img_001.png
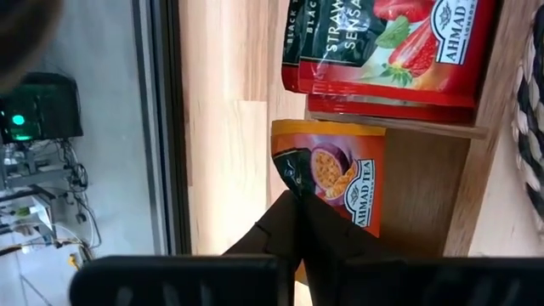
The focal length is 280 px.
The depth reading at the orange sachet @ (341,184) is 11.6 cm.
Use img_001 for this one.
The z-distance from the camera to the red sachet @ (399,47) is 10.3 cm.
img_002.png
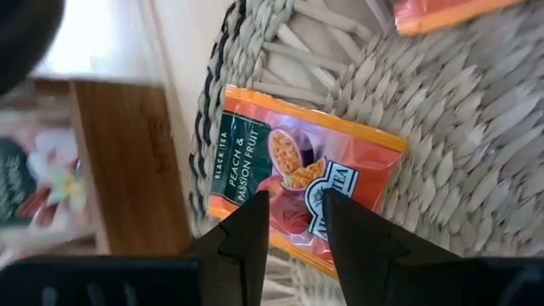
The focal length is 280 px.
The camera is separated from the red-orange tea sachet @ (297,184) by 10.7 cm.
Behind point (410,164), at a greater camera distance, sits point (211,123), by 3.8 cm.
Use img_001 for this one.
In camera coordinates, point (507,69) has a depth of 9.6 cm.
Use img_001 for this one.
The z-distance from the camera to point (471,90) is 10.6 cm.
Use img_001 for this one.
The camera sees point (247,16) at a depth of 20.0 cm.
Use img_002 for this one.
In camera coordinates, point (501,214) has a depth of 7.6 cm.
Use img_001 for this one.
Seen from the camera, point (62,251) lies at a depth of 268.8 cm.
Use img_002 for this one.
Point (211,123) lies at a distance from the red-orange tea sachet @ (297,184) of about 5.1 cm.
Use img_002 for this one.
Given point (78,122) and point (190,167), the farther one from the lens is point (190,167).
